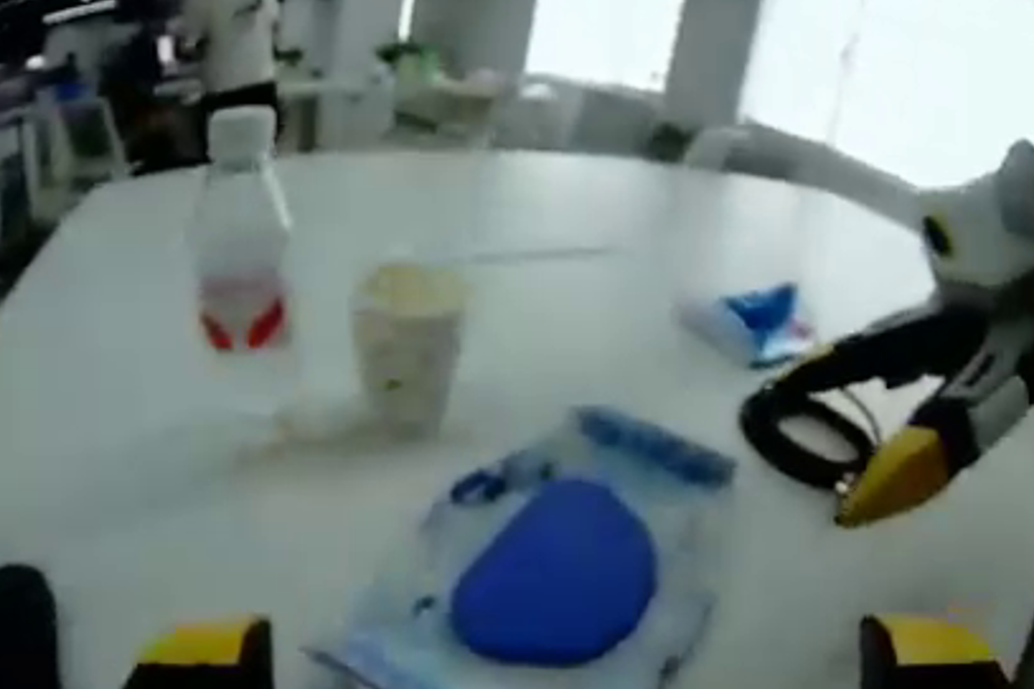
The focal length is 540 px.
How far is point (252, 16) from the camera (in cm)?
162.3
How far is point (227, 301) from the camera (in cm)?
21.0
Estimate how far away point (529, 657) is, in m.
0.188
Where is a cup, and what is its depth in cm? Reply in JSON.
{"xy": [407, 341], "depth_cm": 25.7}
